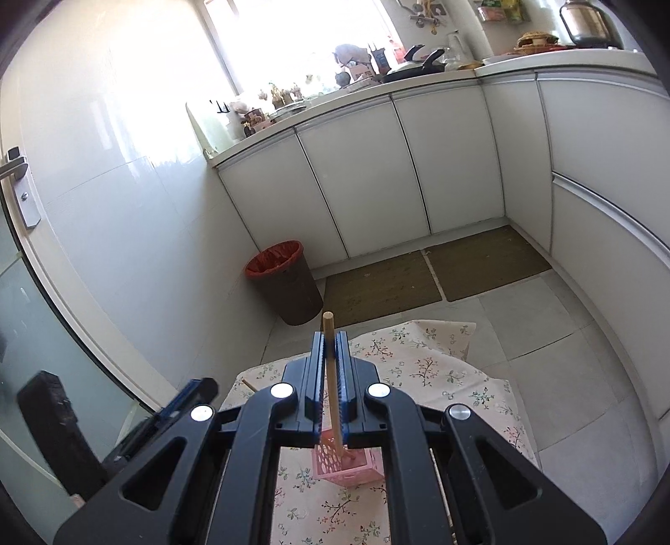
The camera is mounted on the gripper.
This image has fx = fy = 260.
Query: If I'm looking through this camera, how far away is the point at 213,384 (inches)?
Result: It's roughly 7.2 in from the lens.
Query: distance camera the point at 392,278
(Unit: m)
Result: I'd say 1.126 m.
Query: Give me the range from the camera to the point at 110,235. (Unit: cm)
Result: The camera is 48.3 cm from the point at 110,235.
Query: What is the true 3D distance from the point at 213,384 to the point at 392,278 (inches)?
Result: About 40.0 in apart.
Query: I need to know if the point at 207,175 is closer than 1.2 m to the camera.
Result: yes
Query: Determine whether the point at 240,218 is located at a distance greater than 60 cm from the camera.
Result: yes
